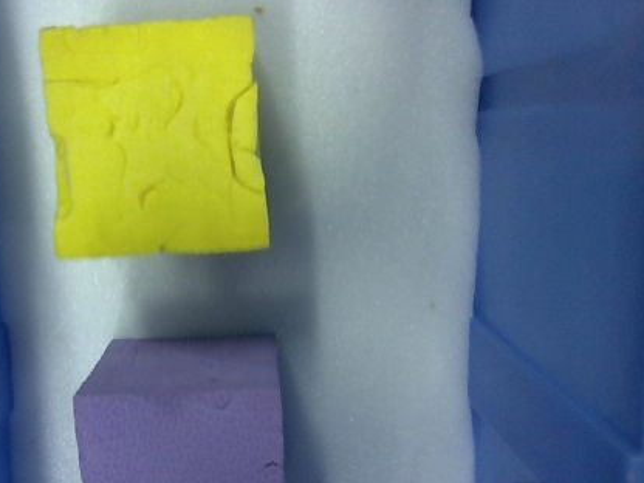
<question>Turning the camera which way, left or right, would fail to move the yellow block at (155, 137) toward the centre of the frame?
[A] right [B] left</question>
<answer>[A] right</answer>
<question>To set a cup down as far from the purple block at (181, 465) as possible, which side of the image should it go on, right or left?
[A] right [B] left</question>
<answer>[A] right</answer>
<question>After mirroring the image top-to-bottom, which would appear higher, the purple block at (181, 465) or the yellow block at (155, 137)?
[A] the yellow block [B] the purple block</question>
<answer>[B] the purple block</answer>
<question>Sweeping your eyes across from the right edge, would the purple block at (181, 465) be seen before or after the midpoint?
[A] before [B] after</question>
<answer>[B] after</answer>
